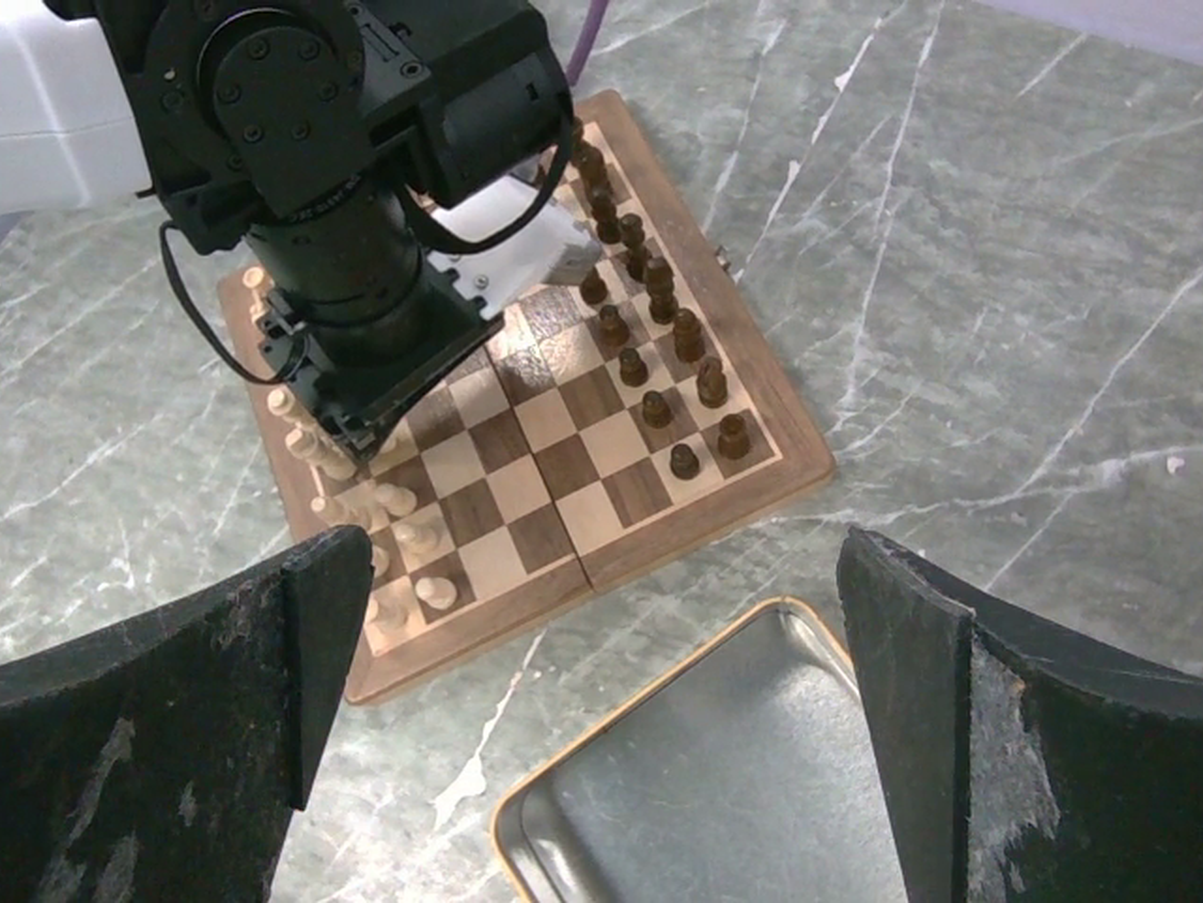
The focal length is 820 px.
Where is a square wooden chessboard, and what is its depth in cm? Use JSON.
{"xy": [555, 512], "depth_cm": 44.2}
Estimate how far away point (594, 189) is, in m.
0.484
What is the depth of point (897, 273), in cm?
48.5
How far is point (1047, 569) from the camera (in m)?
0.422
